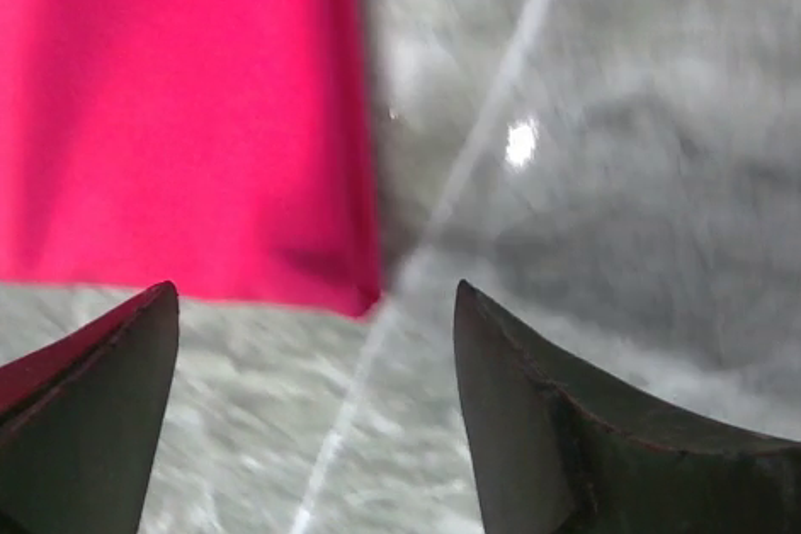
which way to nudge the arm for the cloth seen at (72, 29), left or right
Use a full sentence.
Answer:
Relative to the end effector, the cloth seen at (72, 29) falls on the left.
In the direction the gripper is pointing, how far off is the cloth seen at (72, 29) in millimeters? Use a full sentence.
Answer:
The gripper's remaining advance to be level with the cloth seen at (72, 29) is 60 millimetres.
